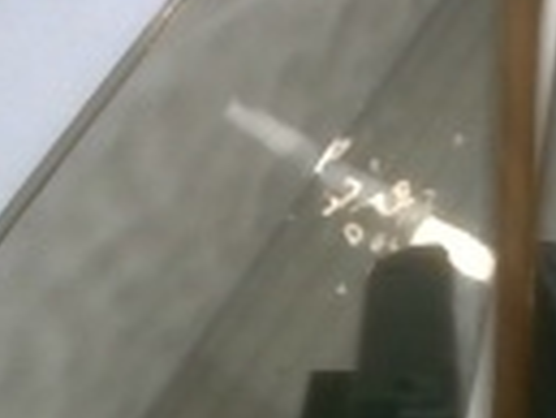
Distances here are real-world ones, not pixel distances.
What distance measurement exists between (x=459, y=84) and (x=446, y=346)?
0.175 metres

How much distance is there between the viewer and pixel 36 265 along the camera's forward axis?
198 millimetres

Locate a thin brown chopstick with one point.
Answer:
[519, 15]

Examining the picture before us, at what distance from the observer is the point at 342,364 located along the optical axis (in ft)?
0.744

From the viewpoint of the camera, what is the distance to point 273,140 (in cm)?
23.8

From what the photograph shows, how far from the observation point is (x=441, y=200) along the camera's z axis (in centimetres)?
23.4

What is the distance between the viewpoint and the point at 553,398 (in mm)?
81

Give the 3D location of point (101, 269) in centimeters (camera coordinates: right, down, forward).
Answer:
(-3.8, 1.4, 21.3)

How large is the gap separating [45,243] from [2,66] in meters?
0.141

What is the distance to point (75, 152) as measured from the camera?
0.193 meters

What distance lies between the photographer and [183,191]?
0.726 feet

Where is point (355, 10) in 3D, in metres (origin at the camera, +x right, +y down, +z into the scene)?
(0.020, -0.050, 0.238)

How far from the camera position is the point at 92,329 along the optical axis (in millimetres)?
218
